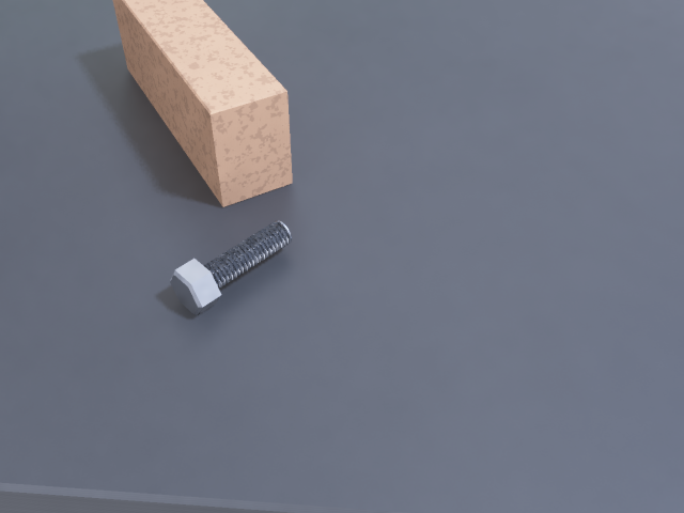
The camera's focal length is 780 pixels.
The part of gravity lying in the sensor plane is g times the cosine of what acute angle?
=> ~45 degrees
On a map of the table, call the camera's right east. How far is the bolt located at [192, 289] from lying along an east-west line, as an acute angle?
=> ~44 degrees
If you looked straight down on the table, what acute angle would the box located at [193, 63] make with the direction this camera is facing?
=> ~30 degrees
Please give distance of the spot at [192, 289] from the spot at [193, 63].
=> ~0.113 m
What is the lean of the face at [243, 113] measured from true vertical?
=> ~0 degrees
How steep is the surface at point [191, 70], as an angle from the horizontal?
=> ~0 degrees
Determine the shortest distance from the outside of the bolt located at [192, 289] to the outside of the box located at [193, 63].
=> ~0.032 m
